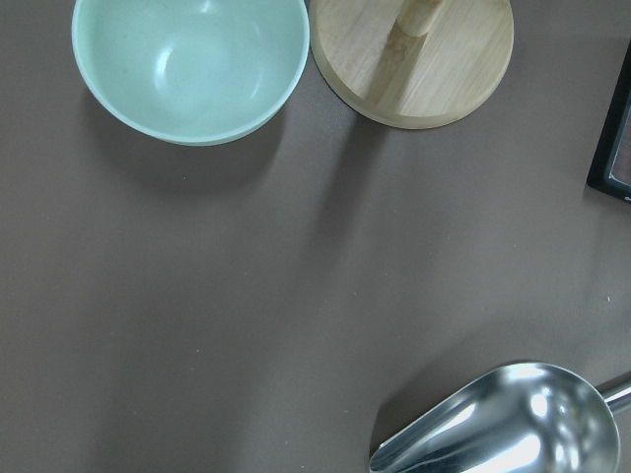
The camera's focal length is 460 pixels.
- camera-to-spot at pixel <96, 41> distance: 271 millimeters
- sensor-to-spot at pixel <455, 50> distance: 325 millimeters
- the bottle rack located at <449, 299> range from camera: can't see any bottle rack
